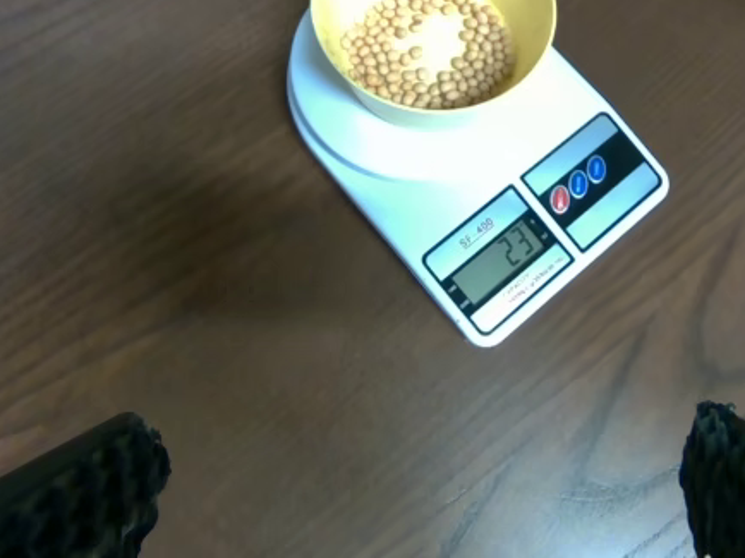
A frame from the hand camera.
In a straight line, how far is the display seen at (x=515, y=248) from the fingertips? (Unit: m) Number only.
0.219
Suppose you drive the end effector forward by 0.4 m. Would you still come up short of the white scale seen at (x=500, y=198)?
No
Give me the side offset to the white scale seen at (x=500, y=198), measured from the fingertips. (Unit: m) Number only. Count right as positive.
0.041
